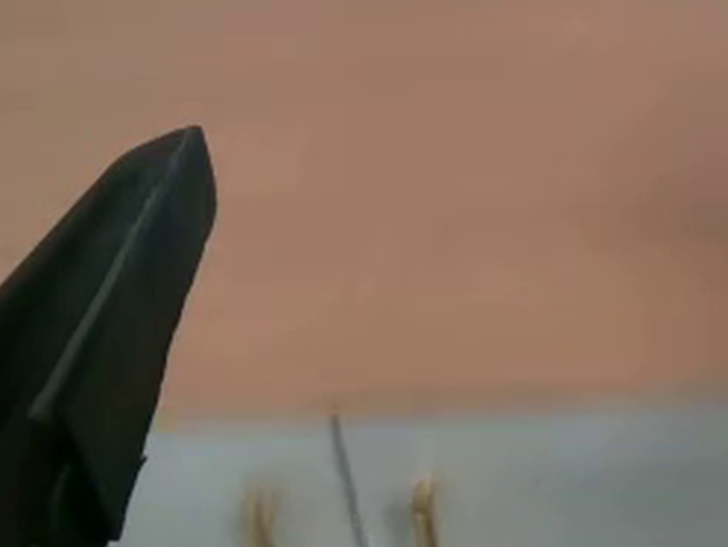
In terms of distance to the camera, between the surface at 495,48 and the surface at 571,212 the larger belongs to the surface at 495,48.
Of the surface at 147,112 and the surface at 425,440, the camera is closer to the surface at 425,440.
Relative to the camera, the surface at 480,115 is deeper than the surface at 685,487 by 3.6 inches.
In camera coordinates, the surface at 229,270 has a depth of 18.6 inches.
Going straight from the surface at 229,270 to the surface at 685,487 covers 9.8 inches.
